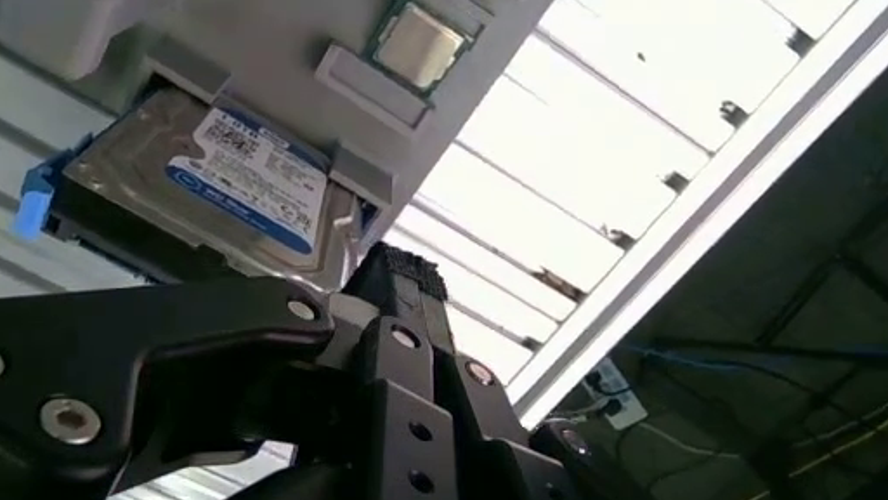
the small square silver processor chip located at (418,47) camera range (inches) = 12.2
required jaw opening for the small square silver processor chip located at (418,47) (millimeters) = 34
